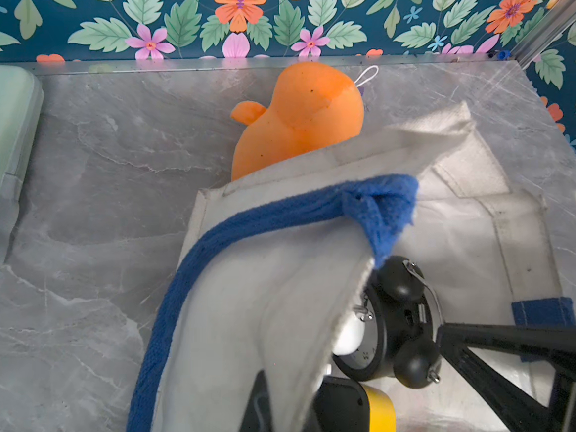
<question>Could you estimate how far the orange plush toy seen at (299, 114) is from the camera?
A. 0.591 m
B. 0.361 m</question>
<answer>B.</answer>
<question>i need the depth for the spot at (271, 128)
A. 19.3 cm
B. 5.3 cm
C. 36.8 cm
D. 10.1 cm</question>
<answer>C.</answer>
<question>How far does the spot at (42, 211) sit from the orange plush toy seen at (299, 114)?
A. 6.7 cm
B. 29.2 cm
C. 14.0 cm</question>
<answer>B.</answer>
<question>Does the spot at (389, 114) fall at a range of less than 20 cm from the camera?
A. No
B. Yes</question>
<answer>A.</answer>
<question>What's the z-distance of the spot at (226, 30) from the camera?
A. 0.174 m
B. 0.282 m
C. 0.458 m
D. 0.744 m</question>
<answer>C.</answer>
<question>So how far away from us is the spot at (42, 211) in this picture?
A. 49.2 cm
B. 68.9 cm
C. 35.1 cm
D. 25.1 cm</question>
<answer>C.</answer>
